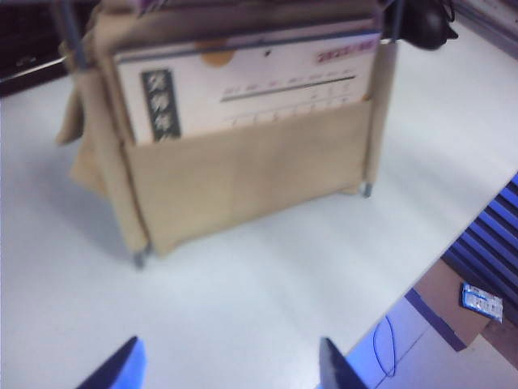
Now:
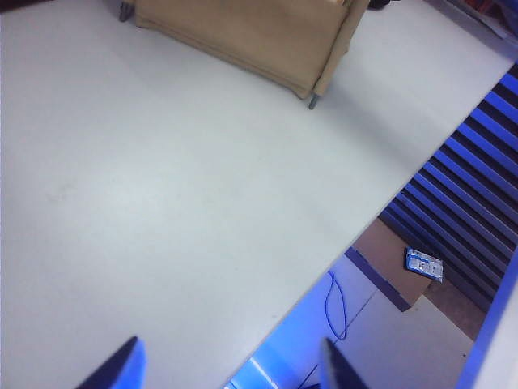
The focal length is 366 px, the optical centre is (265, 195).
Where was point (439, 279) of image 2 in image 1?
[499, 318]
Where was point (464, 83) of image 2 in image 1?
out of view
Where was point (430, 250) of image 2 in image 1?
[490, 288]
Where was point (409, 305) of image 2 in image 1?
[464, 345]
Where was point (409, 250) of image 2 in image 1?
[466, 286]
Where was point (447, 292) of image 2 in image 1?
[507, 333]
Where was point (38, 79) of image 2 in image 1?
hidden
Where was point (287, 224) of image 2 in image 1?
[341, 267]
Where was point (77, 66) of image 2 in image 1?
hidden
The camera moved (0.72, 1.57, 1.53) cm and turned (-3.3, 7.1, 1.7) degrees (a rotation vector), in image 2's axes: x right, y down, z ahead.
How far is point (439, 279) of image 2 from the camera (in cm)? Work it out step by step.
In image 1: (499, 318)
Lens distortion: small
Without the rotation = (499, 318) rotated by (3.3, -7.1, -1.7) degrees = (439, 282)
Parallax in y = 282 - 279 = 3 px, too small to triangulate
Depth ~ 115.6 cm
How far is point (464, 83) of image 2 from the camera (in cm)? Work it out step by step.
In image 1: out of view, so can't triangulate
Depth ~ 43.1 cm
